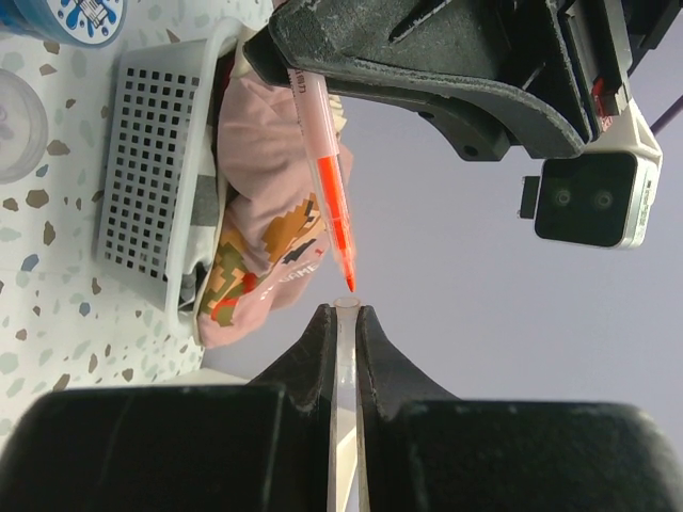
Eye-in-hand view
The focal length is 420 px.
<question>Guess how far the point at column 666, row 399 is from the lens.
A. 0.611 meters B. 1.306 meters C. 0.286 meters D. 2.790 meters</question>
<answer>A</answer>
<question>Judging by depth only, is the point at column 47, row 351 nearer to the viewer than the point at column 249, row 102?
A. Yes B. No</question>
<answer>B</answer>
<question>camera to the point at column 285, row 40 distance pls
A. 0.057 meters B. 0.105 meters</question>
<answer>B</answer>
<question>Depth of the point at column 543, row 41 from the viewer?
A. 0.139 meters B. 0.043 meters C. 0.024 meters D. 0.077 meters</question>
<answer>A</answer>
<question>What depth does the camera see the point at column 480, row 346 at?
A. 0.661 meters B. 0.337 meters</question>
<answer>A</answer>
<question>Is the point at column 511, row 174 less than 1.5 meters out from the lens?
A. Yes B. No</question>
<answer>A</answer>
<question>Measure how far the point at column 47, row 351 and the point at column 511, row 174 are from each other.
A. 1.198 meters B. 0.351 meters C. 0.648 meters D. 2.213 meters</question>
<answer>C</answer>
